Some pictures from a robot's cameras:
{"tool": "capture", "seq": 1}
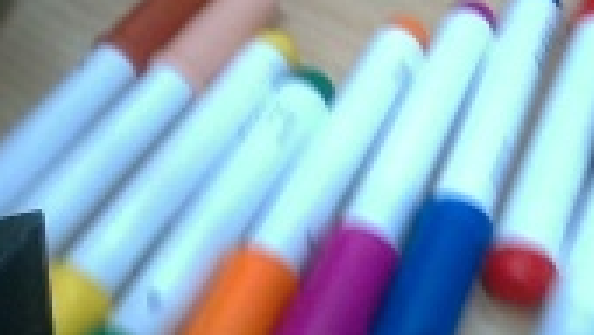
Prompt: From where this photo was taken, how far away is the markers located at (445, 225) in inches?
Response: 6.6

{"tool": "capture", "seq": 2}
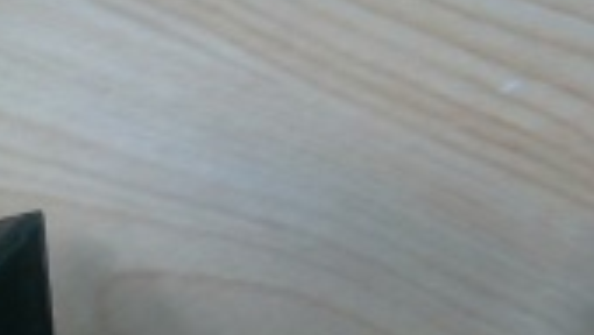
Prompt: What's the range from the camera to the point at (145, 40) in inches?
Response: 5.3

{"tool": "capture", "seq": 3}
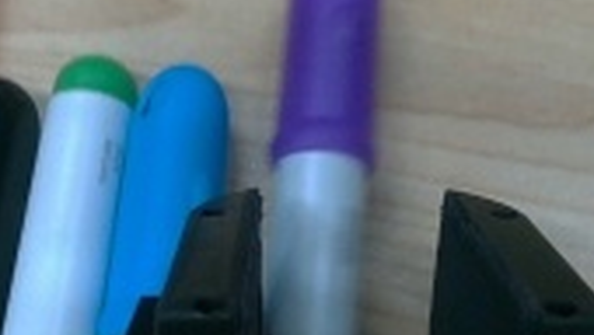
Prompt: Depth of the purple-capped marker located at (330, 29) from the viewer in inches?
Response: 4.9

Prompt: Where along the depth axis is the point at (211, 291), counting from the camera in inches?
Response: 2.9

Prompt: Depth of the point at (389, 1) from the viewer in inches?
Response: 5.8

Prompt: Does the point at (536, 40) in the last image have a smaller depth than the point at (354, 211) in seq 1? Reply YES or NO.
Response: YES

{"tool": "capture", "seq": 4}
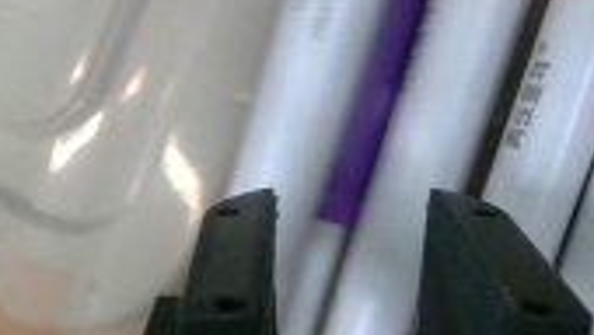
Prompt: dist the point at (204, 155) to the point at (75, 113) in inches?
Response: 1.2

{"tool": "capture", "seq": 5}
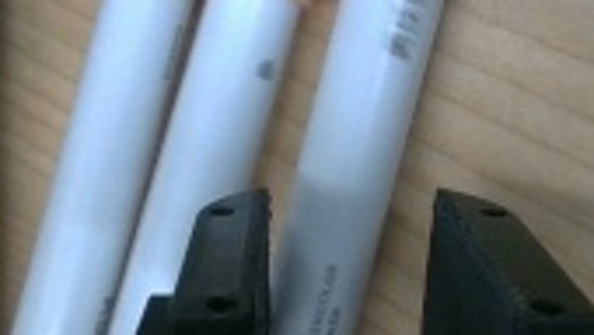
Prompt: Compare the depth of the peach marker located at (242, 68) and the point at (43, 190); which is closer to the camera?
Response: peach marker located at (242, 68)

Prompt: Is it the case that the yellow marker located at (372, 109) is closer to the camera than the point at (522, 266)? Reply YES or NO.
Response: NO

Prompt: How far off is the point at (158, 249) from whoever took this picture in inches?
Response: 4.6

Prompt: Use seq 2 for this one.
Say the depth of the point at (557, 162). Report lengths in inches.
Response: 4.7

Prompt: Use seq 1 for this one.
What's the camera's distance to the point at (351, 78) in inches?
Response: 7.9

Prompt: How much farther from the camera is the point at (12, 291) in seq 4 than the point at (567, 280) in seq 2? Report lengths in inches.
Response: 2.2

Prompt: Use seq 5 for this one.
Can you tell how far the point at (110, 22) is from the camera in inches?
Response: 4.8

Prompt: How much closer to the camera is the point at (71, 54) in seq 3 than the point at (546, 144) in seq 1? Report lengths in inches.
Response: 1.5

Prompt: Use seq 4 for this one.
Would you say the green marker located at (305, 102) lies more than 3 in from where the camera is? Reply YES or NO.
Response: YES

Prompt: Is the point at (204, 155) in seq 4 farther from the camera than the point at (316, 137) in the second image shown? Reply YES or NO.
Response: YES

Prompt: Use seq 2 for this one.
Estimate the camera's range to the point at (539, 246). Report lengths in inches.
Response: 4.4

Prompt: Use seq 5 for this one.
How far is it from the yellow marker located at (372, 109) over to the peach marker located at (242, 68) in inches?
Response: 0.8

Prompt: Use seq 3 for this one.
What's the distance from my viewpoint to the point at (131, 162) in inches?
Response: 4.8

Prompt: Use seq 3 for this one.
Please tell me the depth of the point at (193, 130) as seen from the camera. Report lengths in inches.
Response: 4.7

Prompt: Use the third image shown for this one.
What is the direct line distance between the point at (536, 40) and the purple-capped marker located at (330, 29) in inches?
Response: 1.7

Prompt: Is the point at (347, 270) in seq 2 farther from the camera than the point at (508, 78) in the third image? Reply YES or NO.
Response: NO

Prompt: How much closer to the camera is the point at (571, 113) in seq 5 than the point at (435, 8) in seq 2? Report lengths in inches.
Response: 0.8

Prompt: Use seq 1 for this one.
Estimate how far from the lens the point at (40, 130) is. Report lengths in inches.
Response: 7.2

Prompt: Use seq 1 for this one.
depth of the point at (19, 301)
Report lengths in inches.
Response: 3.1

